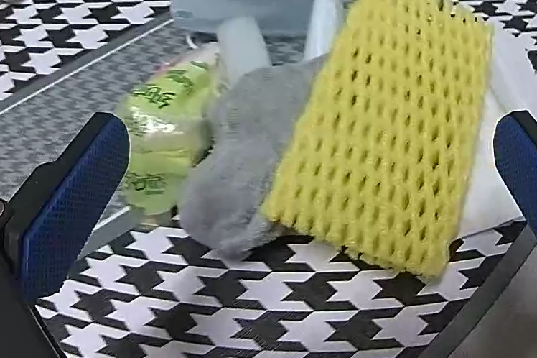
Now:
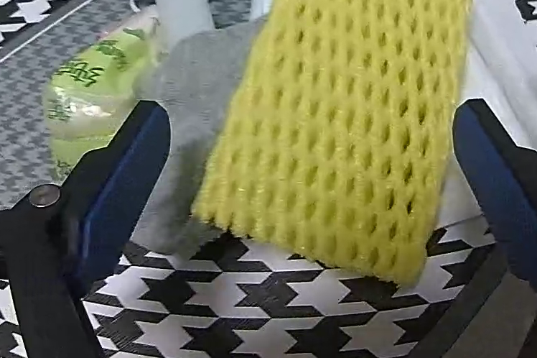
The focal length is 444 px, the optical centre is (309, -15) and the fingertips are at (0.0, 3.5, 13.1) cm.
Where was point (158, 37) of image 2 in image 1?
[219, 70]
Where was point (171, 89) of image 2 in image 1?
[236, 114]
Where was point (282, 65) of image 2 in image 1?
[340, 96]
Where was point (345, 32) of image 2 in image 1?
[390, 72]
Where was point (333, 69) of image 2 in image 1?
[380, 101]
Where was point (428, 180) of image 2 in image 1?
[452, 193]
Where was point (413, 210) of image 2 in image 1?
[439, 217]
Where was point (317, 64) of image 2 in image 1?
[368, 97]
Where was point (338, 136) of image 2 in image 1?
[383, 154]
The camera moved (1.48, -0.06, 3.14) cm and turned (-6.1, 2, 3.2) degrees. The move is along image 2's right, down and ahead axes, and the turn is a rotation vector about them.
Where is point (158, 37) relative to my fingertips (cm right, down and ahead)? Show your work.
In image 1: (219, 70)
Lens distortion: too large to triangulate
Depth by eye ≈ 17.5 cm
Right of the camera ≈ -6.3 cm
Down from the camera ≈ 2.1 cm
Offset = (right, down, depth) - fingertips = (-6.3, 2.1, 17.5) - (0.0, 3.5, 13.1) = (-6.3, -1.4, 4.4) cm
Between the fingers? no
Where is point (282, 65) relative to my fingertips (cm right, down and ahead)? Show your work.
In image 1: (340, 96)
Lens distortion: small
With the camera's turn undone = (340, 96) rotated by (6.1, -2, -3.2) degrees = (329, 45)
Disparity in x = 329 - 282 = 47 px
Pixels from centre = 329 - 309 = 20 px
Depth = (focal length * move right - pixels from centre * move ahead) / disparity = (444 * 1.48 - 20 * 3.14) / 47 = (657.12 - 62.8) / 47 = 594.32 / 47 = 12.6 cm
Right of the camera = (x - centre x) * depth / focal length = (282 - 309) * 12.6 / 444 = -0.8 cm
Down from the camera = (y - centre y) * depth / focal length = (65 - (-15)) * 12.6 / 444 = 2.3 cm
Offset = (right, down, depth) - fingertips = (-0.8, 2.3, 12.6) - (0.0, 3.5, 13.1) = (-0.8, -1.2, -0.5) cm
Between the fingers? maybe
